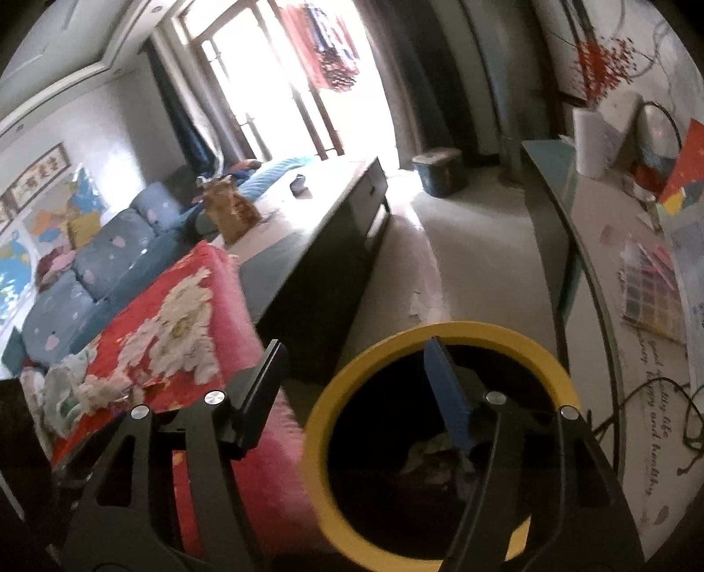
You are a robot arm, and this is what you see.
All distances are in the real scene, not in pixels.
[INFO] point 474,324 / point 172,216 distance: 3059 millimeters
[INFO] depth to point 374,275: 1238 millimeters
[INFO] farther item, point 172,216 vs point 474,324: point 172,216
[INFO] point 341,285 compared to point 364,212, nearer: point 341,285
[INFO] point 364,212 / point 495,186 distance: 914 millimeters
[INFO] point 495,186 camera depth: 1439 millimeters
